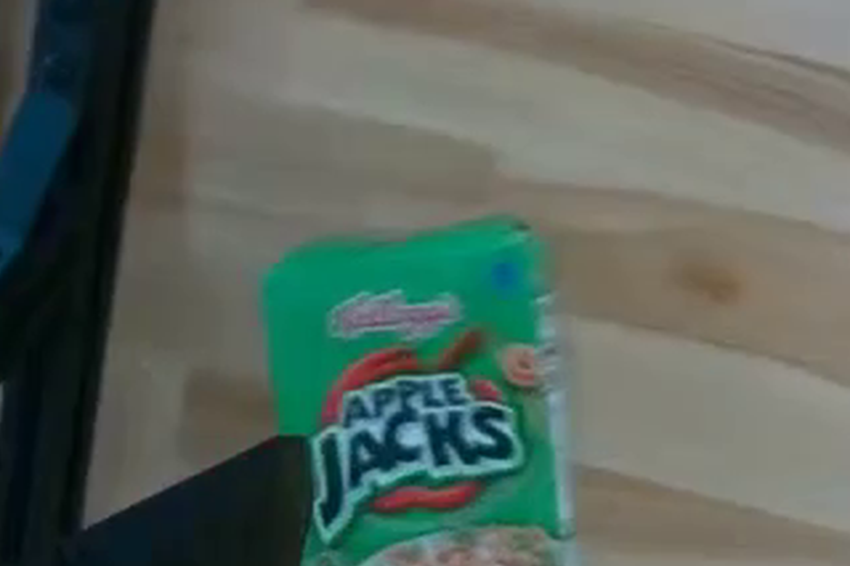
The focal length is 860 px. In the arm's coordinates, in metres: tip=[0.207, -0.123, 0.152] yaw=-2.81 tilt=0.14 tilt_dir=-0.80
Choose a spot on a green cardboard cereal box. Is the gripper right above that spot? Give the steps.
Green cardboard cereal box: at (413, 344)
Where the gripper would land: (608, 276)
Error right in the picture ≈ -0.052 m
Error up in the picture ≈ -0.013 m
Picture right, in the arm's axes = (cos(yaw), sin(yaw)) = (cos(-2.81), sin(-2.81)) = (-0.946, -0.326)
Picture up, in the arm's axes = (-sin(yaw), cos(yaw)) = (0.326, -0.946)
Move = error right × picture right + error up × picture up = -0.052 × (-0.946, -0.326) + (-0.013) × (0.326, -0.946) = (0.045, 0.029) m
Target = tip + move = (0.207, -0.123) + (0.045, 0.029) = (0.252, -0.094) m
Length of the move = √(0.045² + 0.029²) = 0.054 m
Lined up (within 0.02 m)? 0.054 ≥ 0.02, so no
